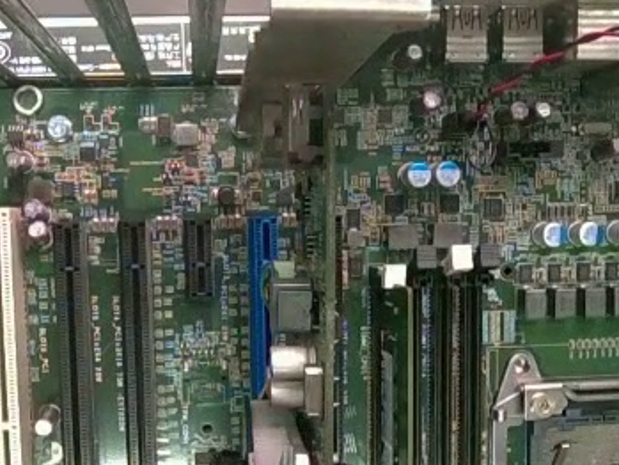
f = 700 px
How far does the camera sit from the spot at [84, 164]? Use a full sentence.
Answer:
Along the camera's viewing axis, the spot at [84, 164] is 219 millimeters out.
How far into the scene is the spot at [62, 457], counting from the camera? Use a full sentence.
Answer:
The spot at [62, 457] has a depth from the camera of 218 millimeters.
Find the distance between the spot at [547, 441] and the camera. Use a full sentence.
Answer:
The spot at [547, 441] is at a depth of 243 millimeters.
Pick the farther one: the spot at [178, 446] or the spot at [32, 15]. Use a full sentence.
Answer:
Comparing the spot at [32, 15] and the spot at [178, 446], the more distant object is the spot at [178, 446].
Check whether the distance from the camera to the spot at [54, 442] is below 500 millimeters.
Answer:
yes
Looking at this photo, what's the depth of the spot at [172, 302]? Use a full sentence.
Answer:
The spot at [172, 302] lies at roughly 224 millimeters from the camera.
